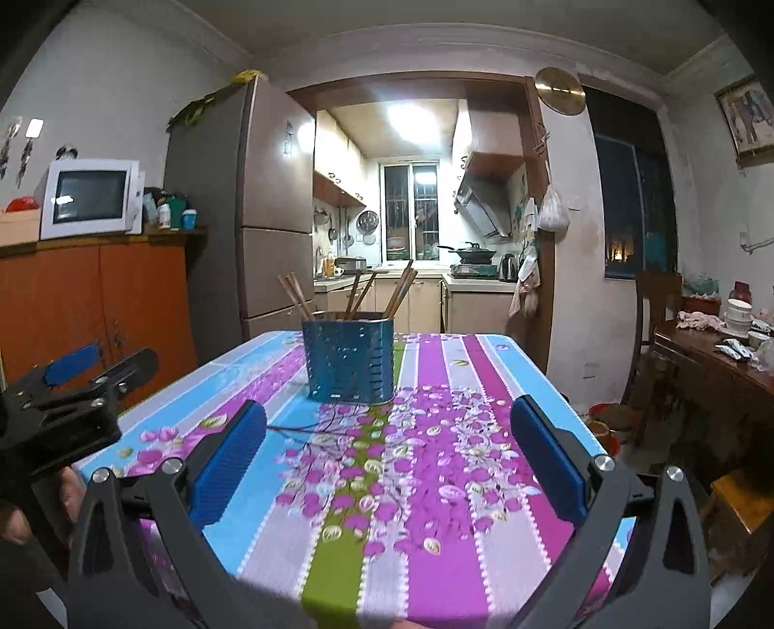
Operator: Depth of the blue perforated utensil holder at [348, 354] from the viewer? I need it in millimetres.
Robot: 453mm
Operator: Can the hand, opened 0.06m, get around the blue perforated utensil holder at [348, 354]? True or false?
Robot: false
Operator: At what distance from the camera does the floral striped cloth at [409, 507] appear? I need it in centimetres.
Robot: 25.3cm
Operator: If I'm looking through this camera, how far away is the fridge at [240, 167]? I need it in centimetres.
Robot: 93.3cm
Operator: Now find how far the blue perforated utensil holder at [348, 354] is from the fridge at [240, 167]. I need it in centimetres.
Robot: 95.2cm
